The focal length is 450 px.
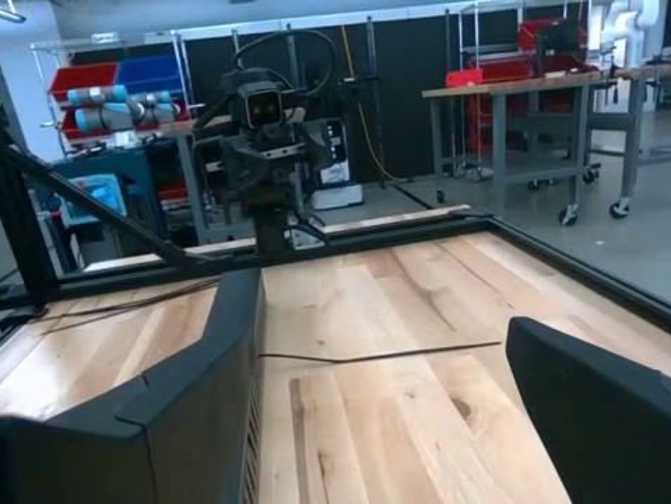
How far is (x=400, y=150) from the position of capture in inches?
137.39

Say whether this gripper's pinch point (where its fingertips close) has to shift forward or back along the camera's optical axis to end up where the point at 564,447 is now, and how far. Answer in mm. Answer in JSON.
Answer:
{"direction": "back", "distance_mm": 25}

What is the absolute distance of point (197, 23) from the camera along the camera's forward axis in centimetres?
320.5

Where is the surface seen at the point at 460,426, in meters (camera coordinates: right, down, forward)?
(0.083, 0.115, 0.298)

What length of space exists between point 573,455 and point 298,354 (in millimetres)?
346

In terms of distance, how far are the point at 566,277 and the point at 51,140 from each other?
11.248ft

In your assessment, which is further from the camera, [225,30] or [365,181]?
[365,181]

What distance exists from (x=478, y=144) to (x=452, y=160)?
12.47 inches

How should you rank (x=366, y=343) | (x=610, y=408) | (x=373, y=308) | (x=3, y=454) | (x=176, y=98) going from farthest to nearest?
(x=176, y=98), (x=373, y=308), (x=366, y=343), (x=610, y=408), (x=3, y=454)

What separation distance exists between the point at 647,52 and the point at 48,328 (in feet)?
11.366

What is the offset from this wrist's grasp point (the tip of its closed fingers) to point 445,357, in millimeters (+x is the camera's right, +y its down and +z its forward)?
(80, 70, 267)

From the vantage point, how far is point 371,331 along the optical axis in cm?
43.4

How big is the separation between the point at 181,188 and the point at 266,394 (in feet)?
7.191

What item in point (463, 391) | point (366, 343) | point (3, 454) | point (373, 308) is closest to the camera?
point (3, 454)

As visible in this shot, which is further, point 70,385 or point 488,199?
point 488,199

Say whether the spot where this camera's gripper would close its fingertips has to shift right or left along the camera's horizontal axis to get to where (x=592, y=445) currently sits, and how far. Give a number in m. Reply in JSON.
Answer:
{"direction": "right", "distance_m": 0.032}

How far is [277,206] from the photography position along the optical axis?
1.960 feet

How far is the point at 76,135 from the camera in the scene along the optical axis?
2.350 metres

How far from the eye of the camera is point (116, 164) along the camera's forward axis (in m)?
1.741

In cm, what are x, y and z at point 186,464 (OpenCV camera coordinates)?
(-2.3, 3.3, 7.0)

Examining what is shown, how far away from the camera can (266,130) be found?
0.530 meters

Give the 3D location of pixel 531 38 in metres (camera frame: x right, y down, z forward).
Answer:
(1.262, -1.370, 2.875)

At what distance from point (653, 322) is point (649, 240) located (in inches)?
83.29

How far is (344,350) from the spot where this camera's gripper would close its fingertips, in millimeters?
305

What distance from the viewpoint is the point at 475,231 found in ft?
2.181

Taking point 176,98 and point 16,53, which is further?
point 16,53

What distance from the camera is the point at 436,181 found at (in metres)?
3.176
